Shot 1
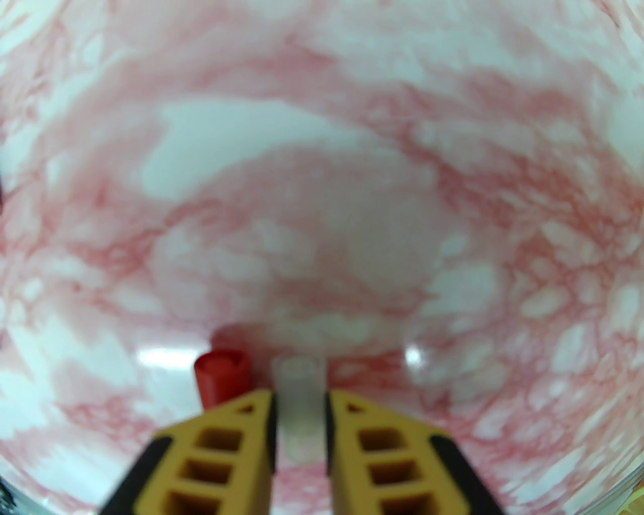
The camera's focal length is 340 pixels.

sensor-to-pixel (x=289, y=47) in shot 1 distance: 8.5 cm
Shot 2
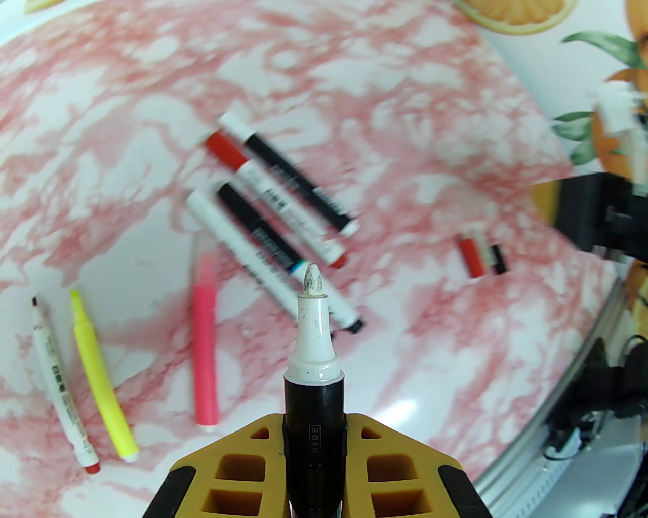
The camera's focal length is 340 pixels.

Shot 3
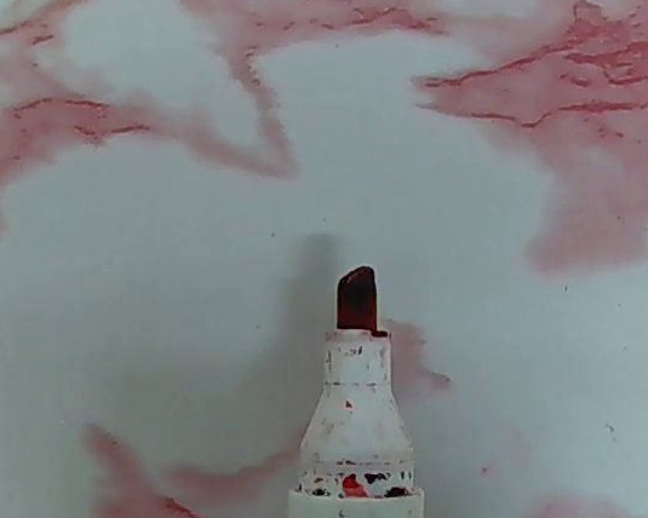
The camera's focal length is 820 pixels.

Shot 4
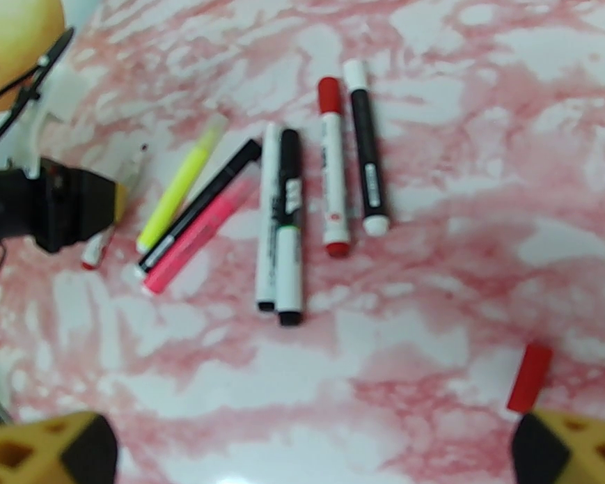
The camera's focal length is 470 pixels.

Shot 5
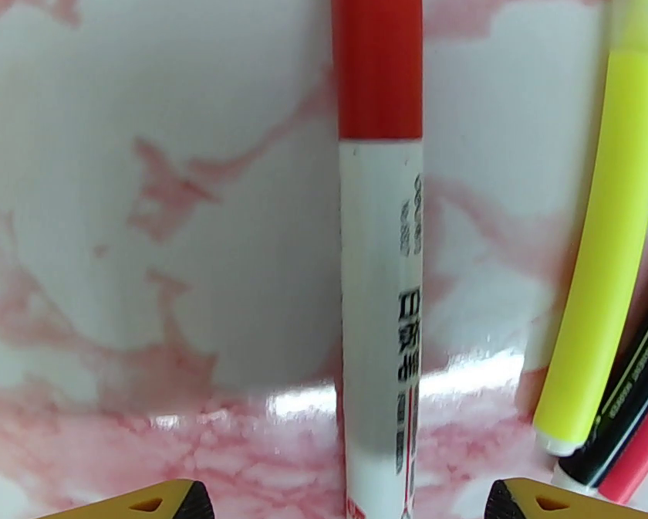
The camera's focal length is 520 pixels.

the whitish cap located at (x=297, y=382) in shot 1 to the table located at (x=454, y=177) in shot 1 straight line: 7.2 cm
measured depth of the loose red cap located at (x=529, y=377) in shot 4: 21.3 cm
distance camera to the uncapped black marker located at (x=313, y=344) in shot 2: 7.9 cm
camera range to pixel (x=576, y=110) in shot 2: 44.2 cm
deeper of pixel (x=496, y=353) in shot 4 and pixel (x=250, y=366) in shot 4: pixel (x=250, y=366) in shot 4
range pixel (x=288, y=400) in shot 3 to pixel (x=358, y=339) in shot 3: 1.5 cm
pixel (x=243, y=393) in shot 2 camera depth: 21.9 cm
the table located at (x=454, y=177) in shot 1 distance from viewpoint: 8.7 cm
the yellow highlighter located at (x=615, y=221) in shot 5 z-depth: 10.1 cm
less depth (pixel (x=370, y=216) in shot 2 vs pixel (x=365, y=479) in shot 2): pixel (x=365, y=479) in shot 2
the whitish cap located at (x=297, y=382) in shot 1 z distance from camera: 8.5 cm
